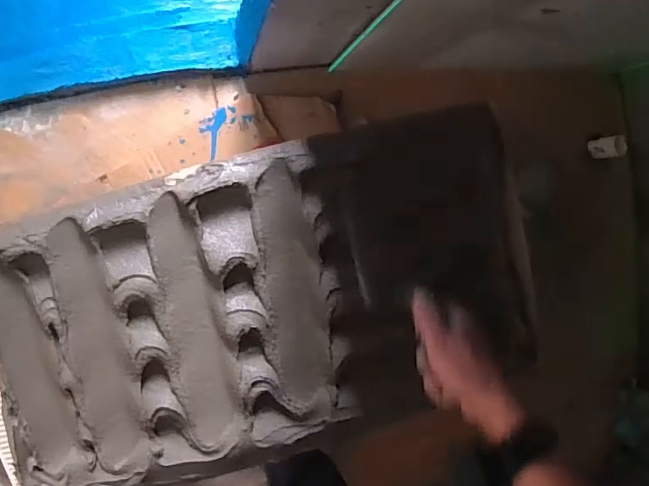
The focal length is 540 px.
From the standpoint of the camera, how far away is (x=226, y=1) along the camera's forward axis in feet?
3.11

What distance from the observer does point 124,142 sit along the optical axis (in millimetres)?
916

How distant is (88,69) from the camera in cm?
86.9

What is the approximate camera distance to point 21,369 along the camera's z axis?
1.856ft

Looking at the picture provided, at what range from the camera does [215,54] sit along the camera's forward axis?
0.93m

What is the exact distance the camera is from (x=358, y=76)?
3.284ft

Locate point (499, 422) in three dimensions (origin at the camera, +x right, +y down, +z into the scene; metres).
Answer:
(0.153, 0.148, 0.421)

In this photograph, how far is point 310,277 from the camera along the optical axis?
2.139ft

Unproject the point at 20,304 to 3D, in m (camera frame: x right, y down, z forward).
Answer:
(-0.361, 0.071, 0.564)

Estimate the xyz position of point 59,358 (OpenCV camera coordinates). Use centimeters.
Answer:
(-31.5, 13.8, 57.5)

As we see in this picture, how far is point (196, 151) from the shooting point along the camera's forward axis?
945 mm

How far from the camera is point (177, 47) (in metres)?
0.91
